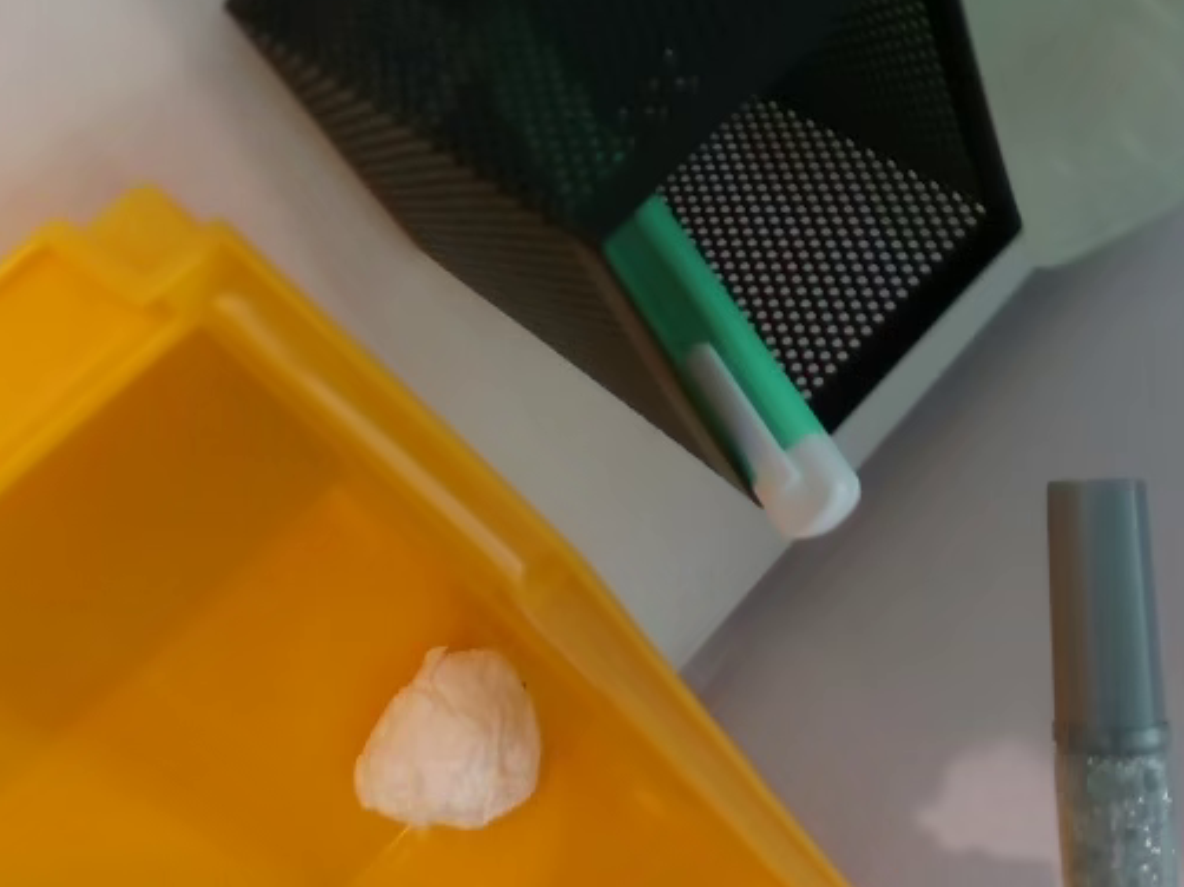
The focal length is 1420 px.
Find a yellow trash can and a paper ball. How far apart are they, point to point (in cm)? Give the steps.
Yellow trash can: pixel (156, 517), depth ≈ 28.8 cm
Paper ball: pixel (446, 741), depth ≈ 33.1 cm
Difference in the image plane ≈ 7.4 cm
Depth difference = 33.1 − 28.8 = 4.3 cm
Distance = √(difference in the image plane² + depth difference²) = √(7.4² + 4.3²) = 8.6 cm
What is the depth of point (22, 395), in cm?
20.7
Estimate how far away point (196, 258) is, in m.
0.206
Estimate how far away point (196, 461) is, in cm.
28.8
